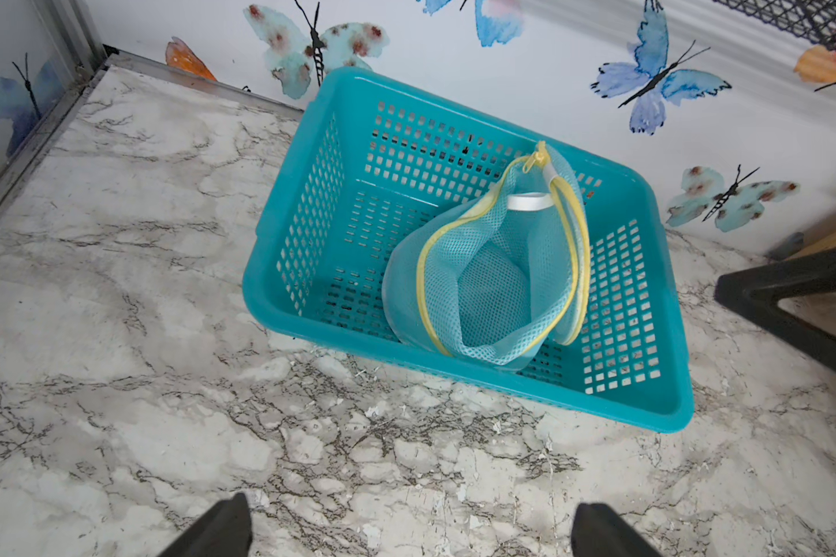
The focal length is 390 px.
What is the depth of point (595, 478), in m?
0.370
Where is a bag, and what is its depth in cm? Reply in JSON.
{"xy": [487, 275], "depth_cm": 42.3}
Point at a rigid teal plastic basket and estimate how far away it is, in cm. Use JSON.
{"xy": [395, 152], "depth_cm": 41.8}
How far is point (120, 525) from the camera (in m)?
0.270
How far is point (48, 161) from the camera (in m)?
0.365
